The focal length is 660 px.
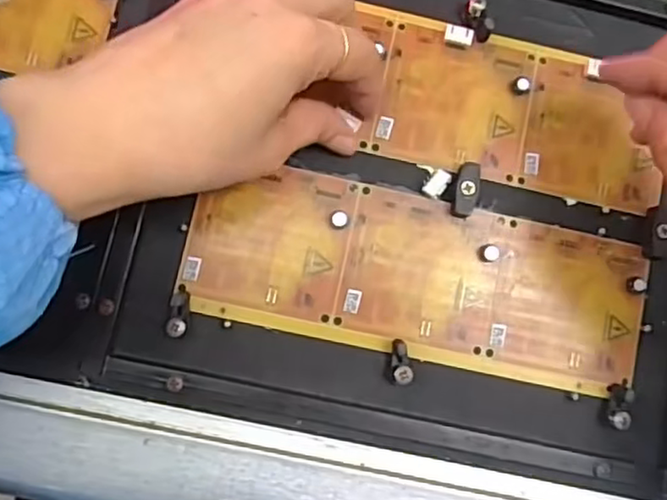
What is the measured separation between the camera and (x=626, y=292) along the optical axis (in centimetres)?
30.7

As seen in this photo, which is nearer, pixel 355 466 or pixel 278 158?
pixel 278 158

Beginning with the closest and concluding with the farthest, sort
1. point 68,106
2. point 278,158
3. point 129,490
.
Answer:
point 68,106 < point 278,158 < point 129,490

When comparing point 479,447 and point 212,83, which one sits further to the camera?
point 479,447

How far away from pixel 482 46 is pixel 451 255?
10.3 cm

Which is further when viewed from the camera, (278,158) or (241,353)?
(241,353)

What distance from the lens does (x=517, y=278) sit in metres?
0.306

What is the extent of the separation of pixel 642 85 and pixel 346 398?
181 mm

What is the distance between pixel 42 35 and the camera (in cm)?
30.6

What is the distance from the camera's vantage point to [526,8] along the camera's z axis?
12.78 inches

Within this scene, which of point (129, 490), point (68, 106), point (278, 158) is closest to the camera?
point (68, 106)

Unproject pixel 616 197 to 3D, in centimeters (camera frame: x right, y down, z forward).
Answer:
(13.6, -2.5, 31.1)

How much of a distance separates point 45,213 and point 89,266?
0.093 metres

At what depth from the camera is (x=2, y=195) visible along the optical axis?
0.187 metres

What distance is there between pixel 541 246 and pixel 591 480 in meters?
0.106

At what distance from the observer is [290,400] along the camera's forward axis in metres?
0.303

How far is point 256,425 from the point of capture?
300 mm

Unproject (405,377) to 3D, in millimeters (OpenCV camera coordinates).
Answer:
(32, 56, 291)

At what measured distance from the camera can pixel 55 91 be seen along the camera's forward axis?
219 mm

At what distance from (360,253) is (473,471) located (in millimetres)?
110

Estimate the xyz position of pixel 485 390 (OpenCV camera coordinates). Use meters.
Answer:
(0.070, 0.065, 0.306)

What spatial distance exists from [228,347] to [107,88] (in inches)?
5.06

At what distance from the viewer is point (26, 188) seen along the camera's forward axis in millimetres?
195
